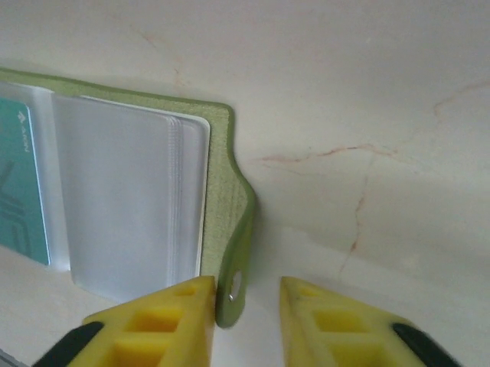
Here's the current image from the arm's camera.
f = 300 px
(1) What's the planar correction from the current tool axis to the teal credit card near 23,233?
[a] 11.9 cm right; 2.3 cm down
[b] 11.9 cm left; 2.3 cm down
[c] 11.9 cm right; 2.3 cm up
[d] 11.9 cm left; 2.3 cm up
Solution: b
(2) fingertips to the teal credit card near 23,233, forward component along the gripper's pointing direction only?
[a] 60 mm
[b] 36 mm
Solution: a
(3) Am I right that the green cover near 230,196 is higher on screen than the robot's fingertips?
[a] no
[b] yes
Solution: b
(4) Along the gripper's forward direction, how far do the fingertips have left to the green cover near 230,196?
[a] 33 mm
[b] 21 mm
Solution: a
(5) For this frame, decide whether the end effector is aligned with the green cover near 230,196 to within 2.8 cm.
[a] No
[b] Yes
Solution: b
